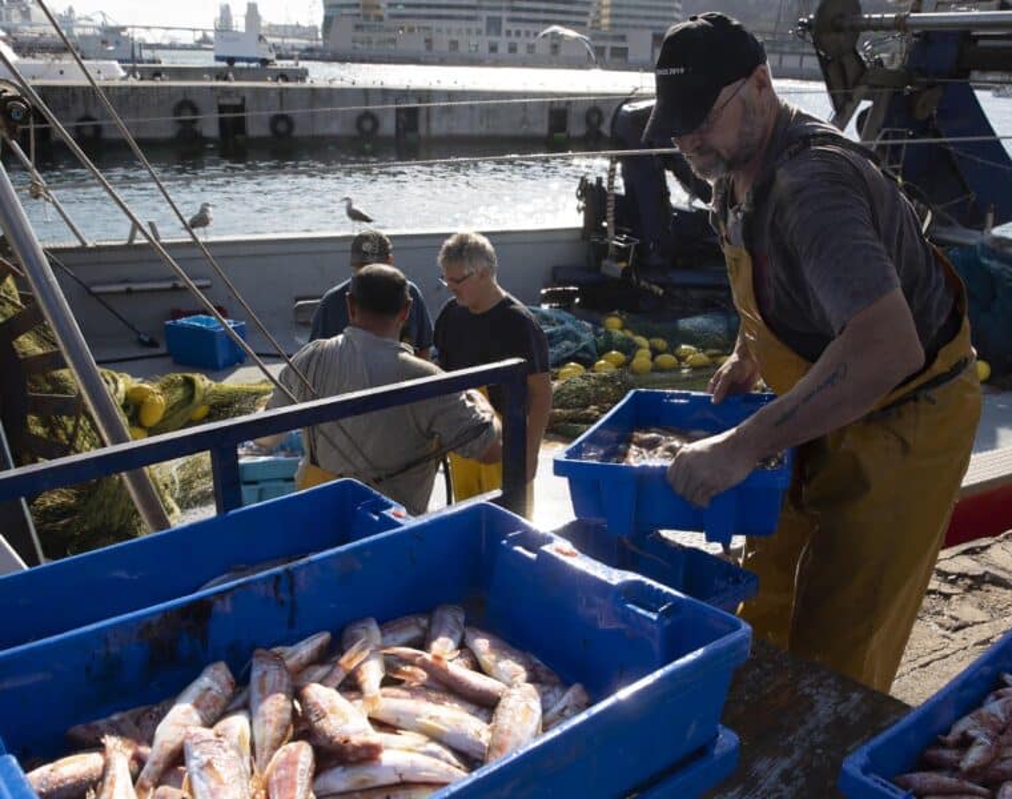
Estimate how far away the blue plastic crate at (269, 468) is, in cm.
520.3
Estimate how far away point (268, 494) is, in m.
5.23
